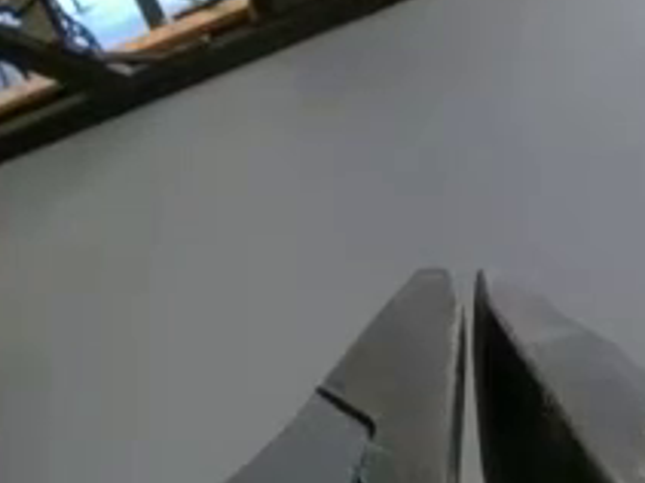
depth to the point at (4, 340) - 50.4 centimetres
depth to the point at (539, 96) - 49.7 centimetres
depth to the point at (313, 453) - 6.8 centimetres
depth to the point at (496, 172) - 44.8 centimetres
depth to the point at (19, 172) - 71.6 centimetres
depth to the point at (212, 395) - 39.3 centimetres
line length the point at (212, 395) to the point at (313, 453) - 33.1 centimetres
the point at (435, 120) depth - 52.2 centimetres
